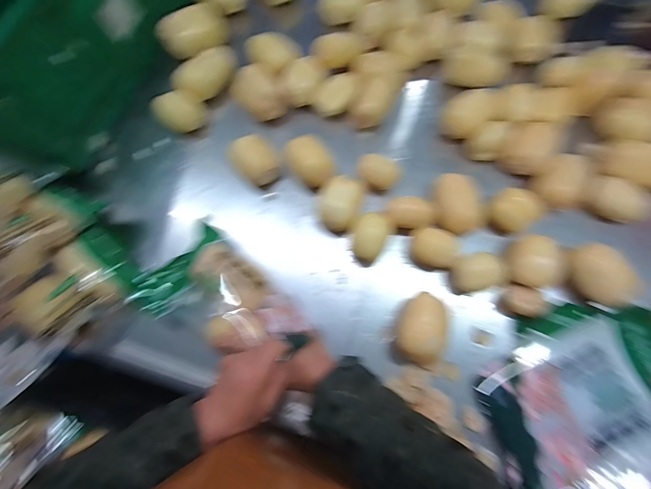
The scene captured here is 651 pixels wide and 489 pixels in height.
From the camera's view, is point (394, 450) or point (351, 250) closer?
point (394, 450)

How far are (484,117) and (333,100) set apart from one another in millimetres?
296

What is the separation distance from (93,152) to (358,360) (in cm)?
67.6

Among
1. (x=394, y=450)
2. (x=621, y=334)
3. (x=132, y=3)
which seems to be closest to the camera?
(x=394, y=450)

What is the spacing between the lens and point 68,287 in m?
0.448

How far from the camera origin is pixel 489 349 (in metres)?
0.489

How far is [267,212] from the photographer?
0.571 m

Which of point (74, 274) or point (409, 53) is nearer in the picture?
point (74, 274)

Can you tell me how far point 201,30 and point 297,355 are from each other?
692 mm

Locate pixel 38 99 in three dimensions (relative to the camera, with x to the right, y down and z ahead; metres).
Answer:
(-0.540, -0.272, 0.544)

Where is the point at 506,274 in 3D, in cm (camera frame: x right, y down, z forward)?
(29.9, 4.9, 47.7)

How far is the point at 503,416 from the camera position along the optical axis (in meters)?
0.450

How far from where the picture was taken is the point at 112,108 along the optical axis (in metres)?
0.642

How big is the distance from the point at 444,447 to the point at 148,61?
2.971 feet

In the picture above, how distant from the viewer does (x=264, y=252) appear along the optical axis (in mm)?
546

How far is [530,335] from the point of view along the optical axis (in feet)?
1.593

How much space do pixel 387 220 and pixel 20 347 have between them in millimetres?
597

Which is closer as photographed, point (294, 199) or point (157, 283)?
point (157, 283)

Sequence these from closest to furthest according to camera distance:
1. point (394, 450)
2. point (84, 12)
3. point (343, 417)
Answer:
1. point (394, 450)
2. point (343, 417)
3. point (84, 12)

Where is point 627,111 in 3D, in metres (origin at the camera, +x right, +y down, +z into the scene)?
(0.559, -0.246, 0.535)

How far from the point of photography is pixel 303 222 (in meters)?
0.561

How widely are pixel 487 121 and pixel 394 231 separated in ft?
0.939

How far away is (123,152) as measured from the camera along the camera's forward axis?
2.116ft
